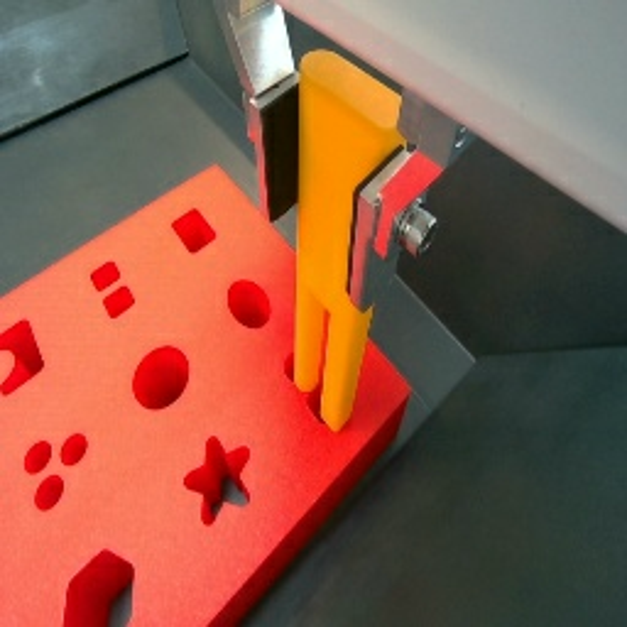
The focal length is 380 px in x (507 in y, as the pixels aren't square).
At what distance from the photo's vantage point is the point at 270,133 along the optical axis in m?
0.138

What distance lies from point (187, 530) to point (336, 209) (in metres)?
0.148

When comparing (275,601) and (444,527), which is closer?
(444,527)

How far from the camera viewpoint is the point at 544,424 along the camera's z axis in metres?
0.205

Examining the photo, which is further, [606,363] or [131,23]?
[131,23]

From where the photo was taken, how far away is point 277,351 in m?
0.251

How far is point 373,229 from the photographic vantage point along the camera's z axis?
0.116 metres

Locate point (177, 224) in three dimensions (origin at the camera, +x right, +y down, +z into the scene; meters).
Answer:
(-0.105, -0.055, 0.312)

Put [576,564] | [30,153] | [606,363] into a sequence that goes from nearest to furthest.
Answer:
[576,564] < [606,363] < [30,153]

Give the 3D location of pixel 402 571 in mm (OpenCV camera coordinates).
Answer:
(47, 94, 184)

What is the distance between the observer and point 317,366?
0.738 ft

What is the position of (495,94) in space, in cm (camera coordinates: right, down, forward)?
(3.2, -2.8, 6.5)

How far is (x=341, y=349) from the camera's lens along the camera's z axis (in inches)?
7.29

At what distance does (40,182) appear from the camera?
0.414m

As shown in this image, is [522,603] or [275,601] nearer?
[522,603]

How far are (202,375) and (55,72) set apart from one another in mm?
418

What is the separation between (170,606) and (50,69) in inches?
19.76

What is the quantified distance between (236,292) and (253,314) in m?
0.021

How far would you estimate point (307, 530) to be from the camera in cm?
22.4

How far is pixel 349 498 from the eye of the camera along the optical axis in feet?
0.833

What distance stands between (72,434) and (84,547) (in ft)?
0.173

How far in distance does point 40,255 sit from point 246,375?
257mm

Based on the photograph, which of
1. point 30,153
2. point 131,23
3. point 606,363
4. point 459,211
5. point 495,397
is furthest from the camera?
point 131,23
